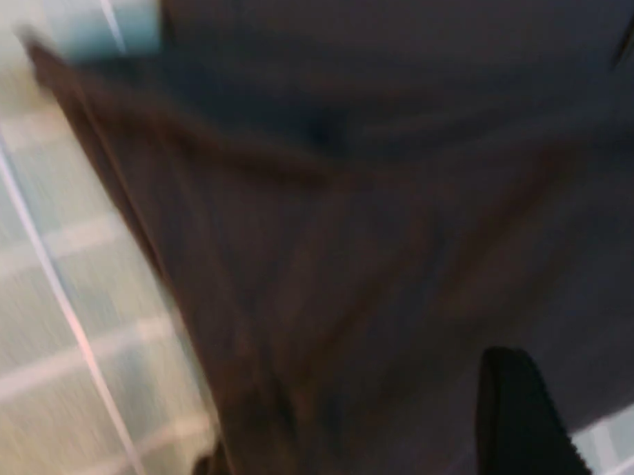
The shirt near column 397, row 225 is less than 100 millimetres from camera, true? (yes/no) no
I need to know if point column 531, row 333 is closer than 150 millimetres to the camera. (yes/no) no
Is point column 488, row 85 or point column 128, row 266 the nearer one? point column 128, row 266
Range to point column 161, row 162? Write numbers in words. two hundred eighteen millimetres
